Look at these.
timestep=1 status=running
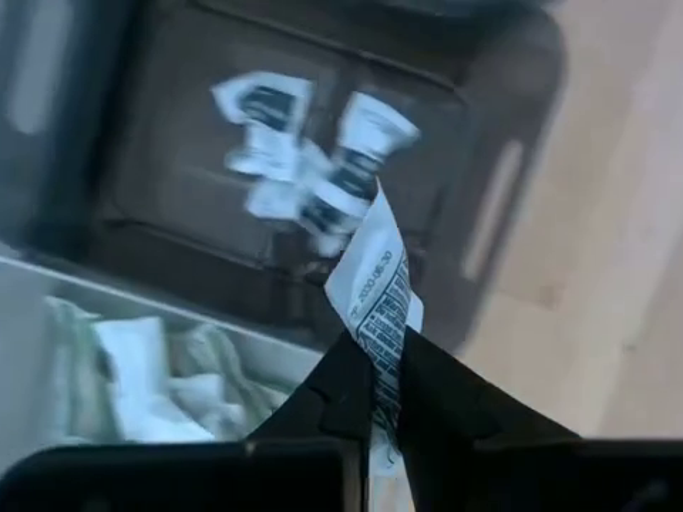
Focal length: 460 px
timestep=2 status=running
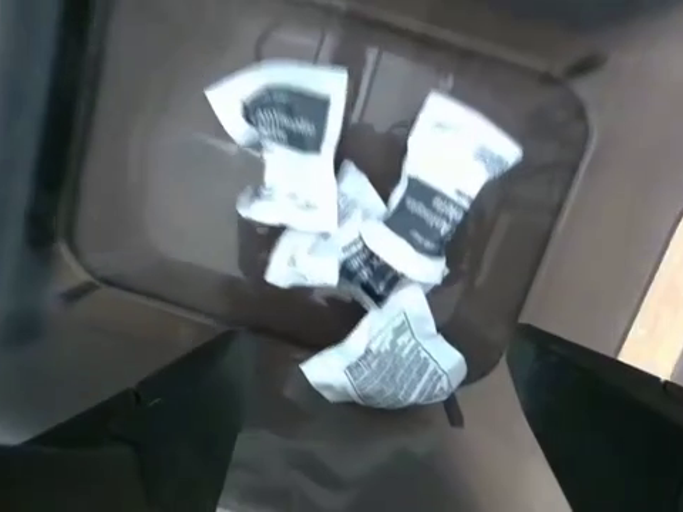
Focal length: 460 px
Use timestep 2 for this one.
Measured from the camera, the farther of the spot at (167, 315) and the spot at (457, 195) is the spot at (167, 315).
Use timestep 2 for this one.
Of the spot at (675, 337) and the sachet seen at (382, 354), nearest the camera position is the sachet seen at (382, 354).
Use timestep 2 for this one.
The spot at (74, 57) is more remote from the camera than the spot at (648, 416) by 86mm.
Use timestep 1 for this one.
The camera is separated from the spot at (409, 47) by 229mm.
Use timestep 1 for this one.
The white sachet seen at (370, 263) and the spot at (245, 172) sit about 148mm from each other.
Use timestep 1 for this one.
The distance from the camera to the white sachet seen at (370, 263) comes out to 99mm.
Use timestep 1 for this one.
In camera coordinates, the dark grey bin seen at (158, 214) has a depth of 243mm.
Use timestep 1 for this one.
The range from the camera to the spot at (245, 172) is 229mm.
